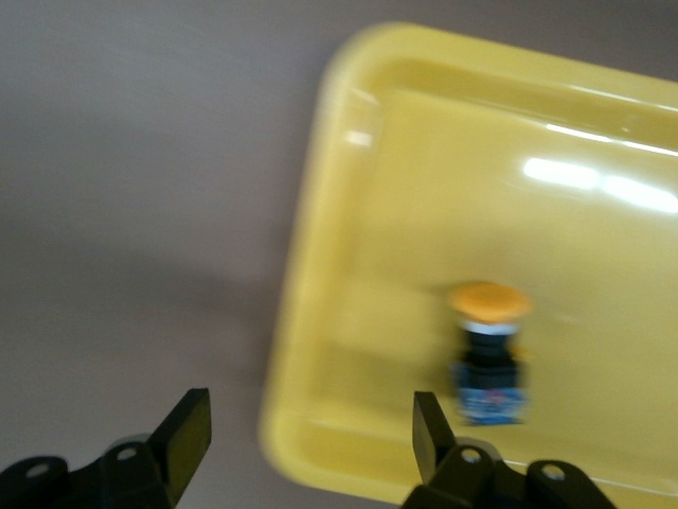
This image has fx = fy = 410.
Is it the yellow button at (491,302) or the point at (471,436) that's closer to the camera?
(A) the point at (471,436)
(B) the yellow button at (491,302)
B

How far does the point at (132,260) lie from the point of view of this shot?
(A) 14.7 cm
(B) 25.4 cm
B

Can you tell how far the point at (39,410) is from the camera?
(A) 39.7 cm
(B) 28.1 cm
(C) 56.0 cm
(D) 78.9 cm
B

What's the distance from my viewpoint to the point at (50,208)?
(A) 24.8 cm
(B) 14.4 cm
A

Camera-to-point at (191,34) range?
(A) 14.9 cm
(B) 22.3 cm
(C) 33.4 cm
B

